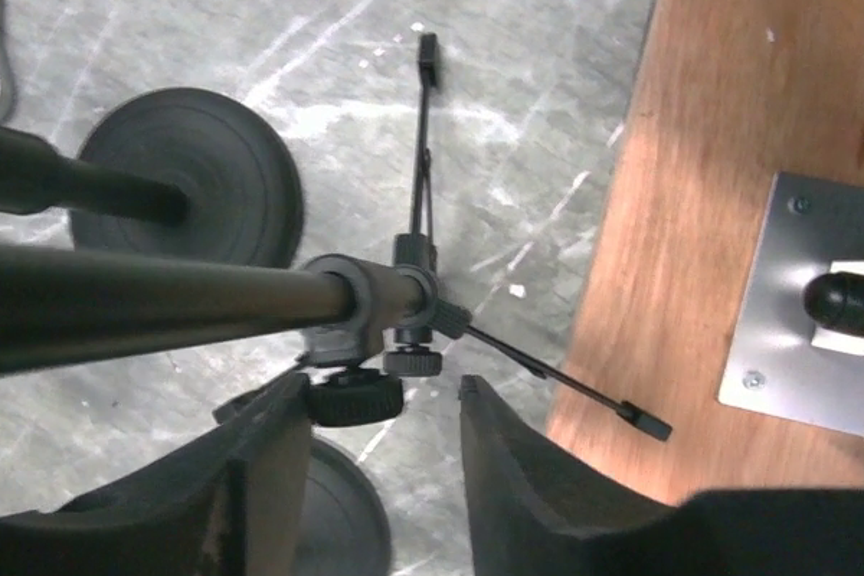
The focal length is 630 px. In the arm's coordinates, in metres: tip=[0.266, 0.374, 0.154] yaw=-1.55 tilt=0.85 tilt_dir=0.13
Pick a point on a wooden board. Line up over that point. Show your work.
Wooden board: at (821, 72)
Going straight down, the gripper lands at: (383, 385)
Gap right in the image ~ 0.162 m
Gap up in the image ~ 0.114 m
Image right, in the arm's axes = (cos(yaw), sin(yaw)) = (cos(-1.55), sin(-1.55)) = (0.021, -1.000)
Image up, in the arm's axes = (-sin(yaw), cos(yaw)) = (1.000, 0.021)
Move = gap right * image right + gap up * image up = 0.162 * (0.021, -1.000) + 0.114 * (1.000, 0.021) = (0.117, -0.160) m
New position = tip + move = (0.266, 0.374) + (0.117, -0.160) = (0.383, 0.214) m
Length of the move = sqrt(0.117**2 + (-0.160)**2) = 0.198 m
Lined up to begin with (within 0.02 m)? 0.198 >= 0.02, so no
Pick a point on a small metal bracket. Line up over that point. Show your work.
Small metal bracket: at (810, 385)
Going straight down, the gripper lands at: (383, 385)
Gap right in the image ~ 0.160 m
Gap up in the image ~ -0.016 m
Image right, in the arm's axes = (cos(yaw), sin(yaw)) = (cos(-1.55), sin(-1.55)) = (0.021, -1.000)
Image up, in the arm's axes = (-sin(yaw), cos(yaw)) = (1.000, 0.021)
Move = gap right * image right + gap up * image up = 0.160 * (0.021, -1.000) + (-0.016) * (1.000, 0.021) = (-0.013, -0.160) m
New position = tip + move = (0.266, 0.374) + (-0.013, -0.160) = (0.253, 0.214) m
Length of the move = sqrt((-0.013)**2 + (-0.160)**2) = 0.161 m
Lined up to begin with (within 0.02 m)? 0.161 >= 0.02, so no
